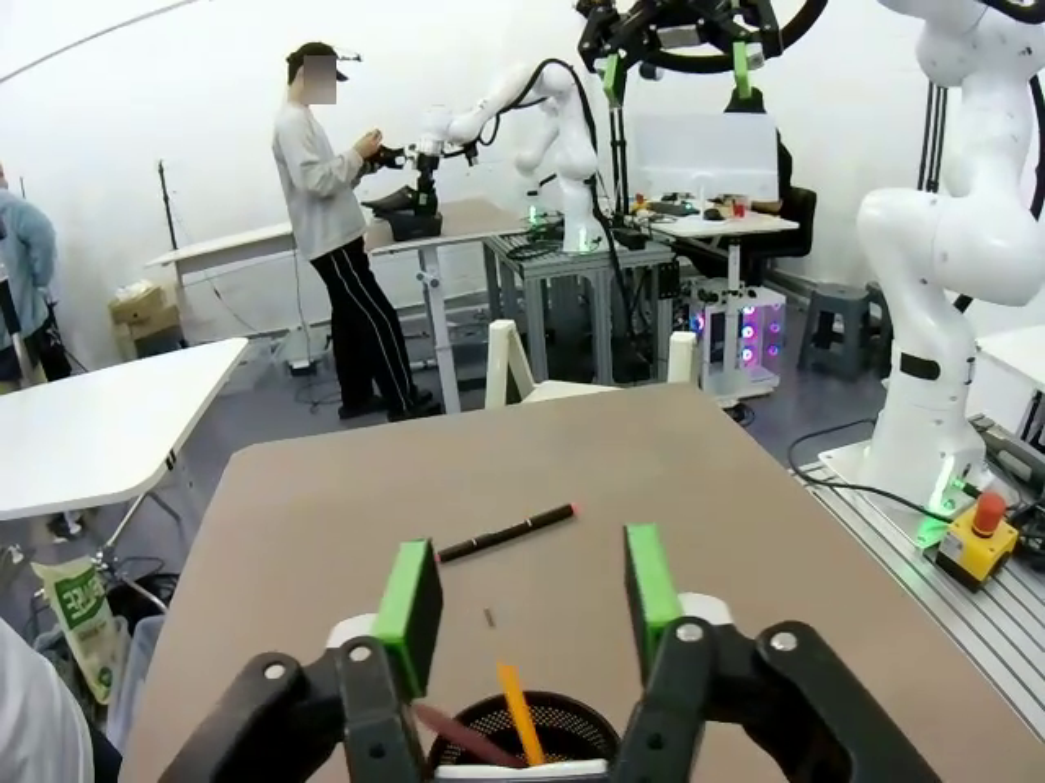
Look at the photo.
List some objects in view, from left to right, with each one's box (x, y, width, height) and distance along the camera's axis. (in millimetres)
white table: [0, 338, 247, 182], 755 mm
green white plastic bag: [33, 558, 93, 147], 1186 mm
cardboard box: [108, 285, 59, 40], 3000 mm
cardboard box: [126, 303, 55, 38], 3145 mm
white table: [145, 222, 151, 65], 2998 mm
white table: [366, 199, 160, 215], 2324 mm
black mesh pen holder: [428, 692, 192, 78], 244 mm
dark red pen: [438, 504, 138, 60], 515 mm
white chair: [485, 320, 132, 89], 1219 mm
white table: [648, 212, 150, 194], 2174 mm
black office chair: [741, 188, 77, 97], 2681 mm
gray plastic stool: [798, 284, 72, 96], 2771 mm
gray plastic stool: [867, 282, 26, 96], 2891 mm
yellow emergency stop box: [936, 496, 83, 96], 516 mm
white table: [978, 325, 67, 117], 864 mm

